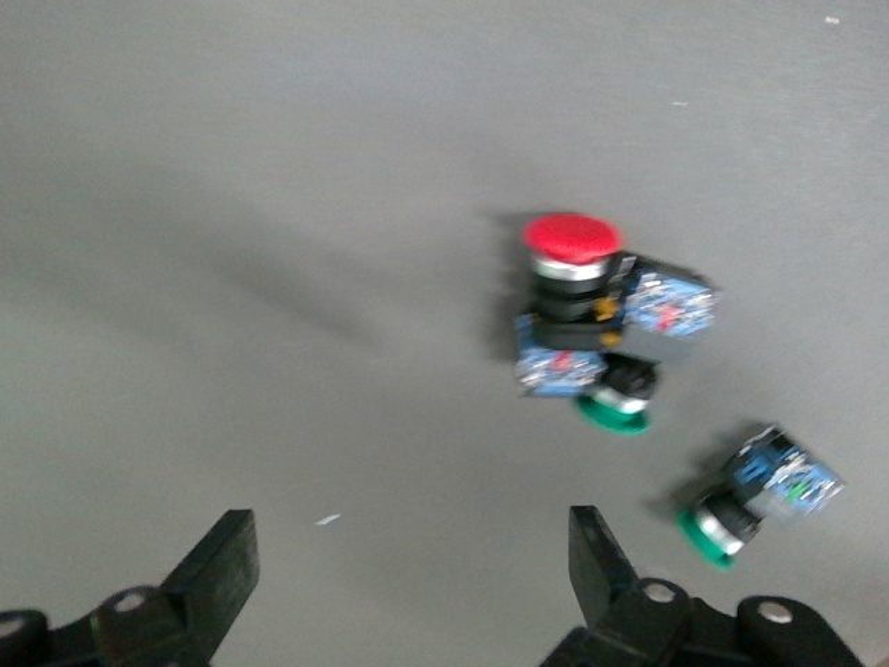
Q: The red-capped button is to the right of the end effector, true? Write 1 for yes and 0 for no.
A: 1
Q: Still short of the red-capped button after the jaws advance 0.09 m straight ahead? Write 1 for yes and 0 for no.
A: 0
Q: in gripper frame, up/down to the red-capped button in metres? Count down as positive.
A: -0.097
